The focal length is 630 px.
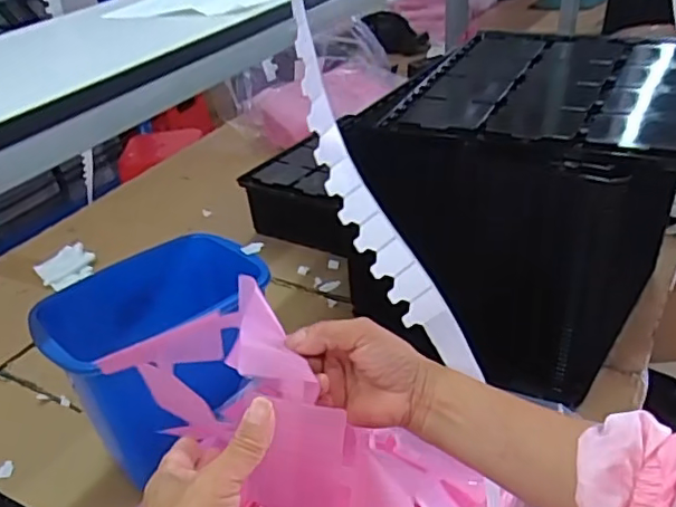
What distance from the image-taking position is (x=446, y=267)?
2.651ft

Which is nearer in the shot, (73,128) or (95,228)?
(73,128)

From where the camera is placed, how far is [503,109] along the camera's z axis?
0.777 m

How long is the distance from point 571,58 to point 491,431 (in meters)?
0.648

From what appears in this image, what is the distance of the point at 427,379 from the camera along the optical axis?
0.415 metres

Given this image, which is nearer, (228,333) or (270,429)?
(270,429)

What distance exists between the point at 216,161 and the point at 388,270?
1.331 metres

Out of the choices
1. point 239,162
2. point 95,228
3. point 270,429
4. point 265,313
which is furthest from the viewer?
point 239,162

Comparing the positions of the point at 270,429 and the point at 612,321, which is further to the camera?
the point at 612,321

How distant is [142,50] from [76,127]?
305 millimetres

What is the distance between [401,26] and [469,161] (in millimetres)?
1560

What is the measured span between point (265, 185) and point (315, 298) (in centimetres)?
26.1

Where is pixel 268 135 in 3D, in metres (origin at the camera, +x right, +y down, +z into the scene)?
(-0.176, -0.287, 1.601)

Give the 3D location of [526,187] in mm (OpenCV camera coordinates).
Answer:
(217, -74, 750)

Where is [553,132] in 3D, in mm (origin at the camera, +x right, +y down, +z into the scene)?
(231, -128, 709)

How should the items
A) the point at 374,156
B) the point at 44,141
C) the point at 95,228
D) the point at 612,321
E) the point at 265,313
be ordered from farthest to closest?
the point at 95,228 → the point at 612,321 → the point at 374,156 → the point at 44,141 → the point at 265,313

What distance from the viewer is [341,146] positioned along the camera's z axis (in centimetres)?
39.4

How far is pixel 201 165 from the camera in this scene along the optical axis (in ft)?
5.231

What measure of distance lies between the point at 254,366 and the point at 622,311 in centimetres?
60.9

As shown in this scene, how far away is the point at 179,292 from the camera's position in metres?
0.729

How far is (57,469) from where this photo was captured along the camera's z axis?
0.787m

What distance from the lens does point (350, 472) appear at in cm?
44.1

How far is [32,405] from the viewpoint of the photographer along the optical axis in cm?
89.3
